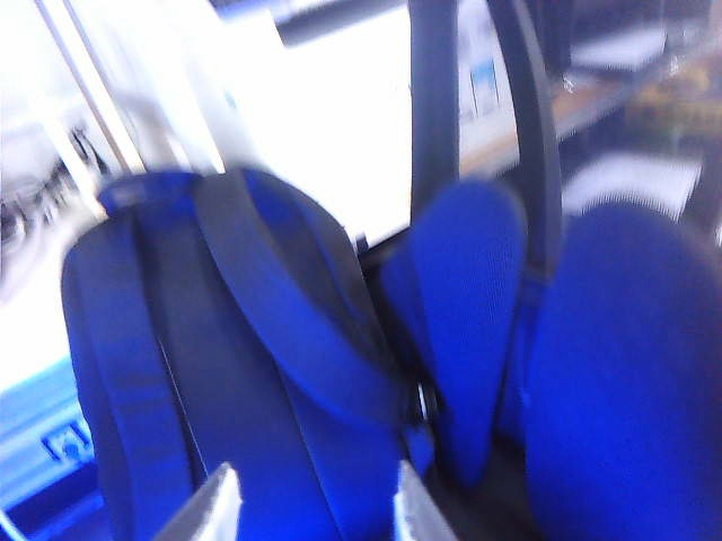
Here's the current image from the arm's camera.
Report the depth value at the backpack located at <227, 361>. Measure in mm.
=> 534 mm.
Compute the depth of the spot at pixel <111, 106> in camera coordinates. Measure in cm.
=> 62.2 cm.
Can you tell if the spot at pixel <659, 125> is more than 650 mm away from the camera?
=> Yes.
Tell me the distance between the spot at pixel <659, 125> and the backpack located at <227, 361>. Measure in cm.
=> 92.3 cm.
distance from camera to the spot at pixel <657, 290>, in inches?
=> 11.9 in.
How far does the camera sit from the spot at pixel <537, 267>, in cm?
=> 46.3 cm.
